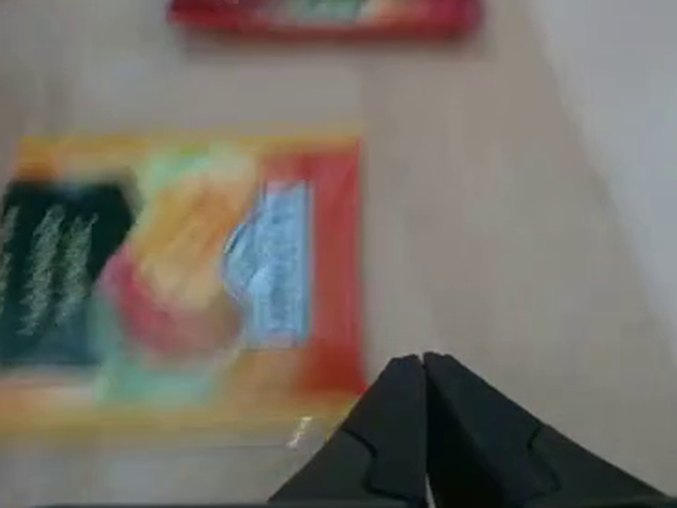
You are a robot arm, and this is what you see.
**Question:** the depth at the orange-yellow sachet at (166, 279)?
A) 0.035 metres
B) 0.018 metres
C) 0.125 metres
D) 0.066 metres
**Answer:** C) 0.125 metres

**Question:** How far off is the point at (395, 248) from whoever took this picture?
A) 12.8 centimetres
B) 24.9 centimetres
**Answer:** A) 12.8 centimetres

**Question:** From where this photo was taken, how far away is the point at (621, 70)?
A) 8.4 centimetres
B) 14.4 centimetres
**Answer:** B) 14.4 centimetres

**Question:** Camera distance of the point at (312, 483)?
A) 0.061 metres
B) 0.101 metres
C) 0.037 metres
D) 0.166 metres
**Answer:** A) 0.061 metres

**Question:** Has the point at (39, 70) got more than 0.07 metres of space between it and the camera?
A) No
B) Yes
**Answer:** B) Yes

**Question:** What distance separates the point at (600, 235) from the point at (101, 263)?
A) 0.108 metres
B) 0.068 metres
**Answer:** A) 0.108 metres

